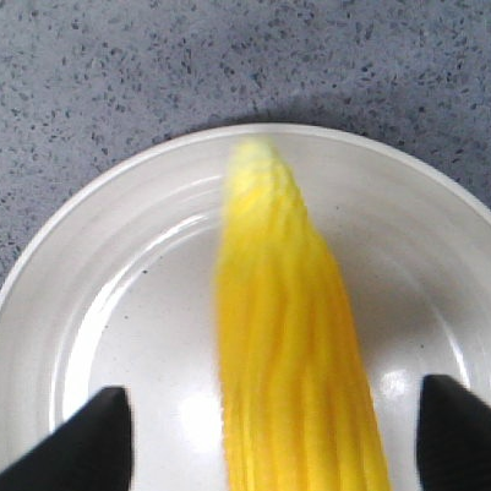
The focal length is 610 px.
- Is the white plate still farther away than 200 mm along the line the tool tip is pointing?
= No
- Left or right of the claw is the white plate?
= left
